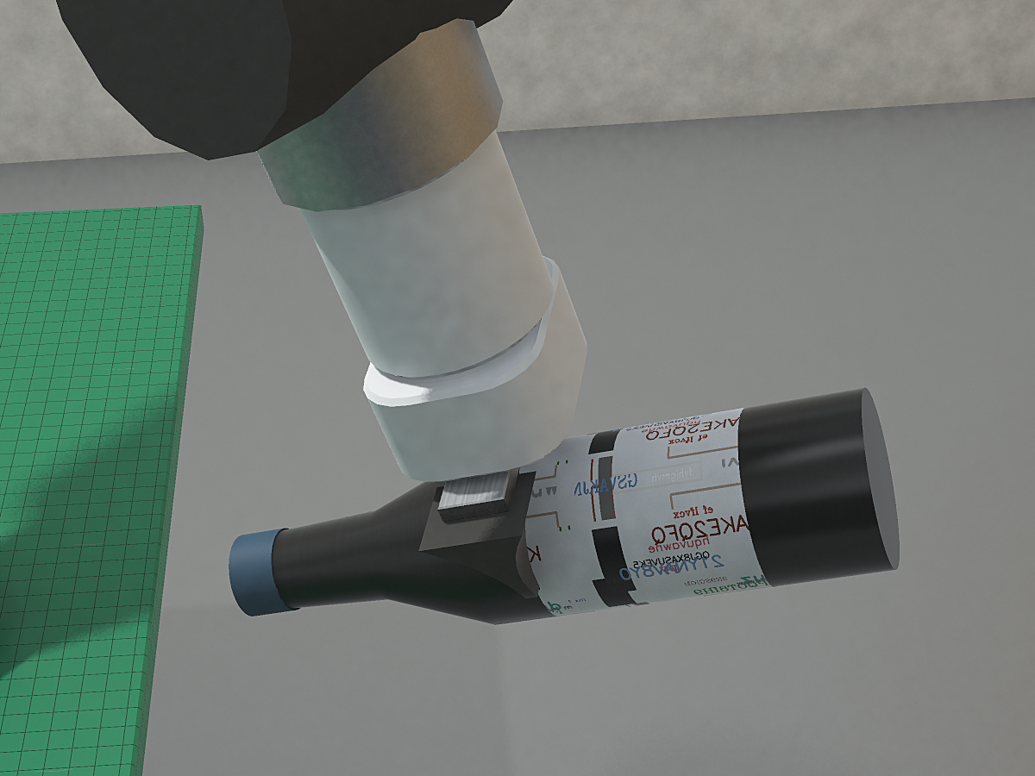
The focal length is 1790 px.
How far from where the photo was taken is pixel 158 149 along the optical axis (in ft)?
10.490

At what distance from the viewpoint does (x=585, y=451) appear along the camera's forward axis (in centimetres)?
59.5

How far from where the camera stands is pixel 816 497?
0.559 metres

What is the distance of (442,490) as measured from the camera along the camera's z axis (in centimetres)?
57.0

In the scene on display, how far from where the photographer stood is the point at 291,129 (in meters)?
0.479

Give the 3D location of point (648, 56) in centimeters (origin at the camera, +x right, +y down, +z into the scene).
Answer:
(23.4, -59.5, 320.8)

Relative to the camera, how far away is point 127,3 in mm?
476

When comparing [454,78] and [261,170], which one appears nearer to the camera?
[454,78]

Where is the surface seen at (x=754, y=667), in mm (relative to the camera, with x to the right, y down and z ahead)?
(291, 344, 2200)

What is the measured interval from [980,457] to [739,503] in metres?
2.040

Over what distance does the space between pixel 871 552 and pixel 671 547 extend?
63 millimetres

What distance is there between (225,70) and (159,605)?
729mm

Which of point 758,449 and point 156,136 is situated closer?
point 156,136

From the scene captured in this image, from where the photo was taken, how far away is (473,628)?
225.5 centimetres

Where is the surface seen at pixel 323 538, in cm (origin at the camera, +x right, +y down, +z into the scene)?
(-6.9, 5.3, 63.0)

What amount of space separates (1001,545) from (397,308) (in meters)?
1.979

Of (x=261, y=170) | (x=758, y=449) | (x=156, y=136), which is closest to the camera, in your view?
(x=156, y=136)

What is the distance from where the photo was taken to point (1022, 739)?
6.914ft

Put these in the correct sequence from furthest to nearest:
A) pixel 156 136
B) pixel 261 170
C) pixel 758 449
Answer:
1. pixel 261 170
2. pixel 758 449
3. pixel 156 136

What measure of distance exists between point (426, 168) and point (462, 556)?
125 millimetres

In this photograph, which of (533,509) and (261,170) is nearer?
(533,509)

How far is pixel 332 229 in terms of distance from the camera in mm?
522

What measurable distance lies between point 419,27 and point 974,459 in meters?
2.149
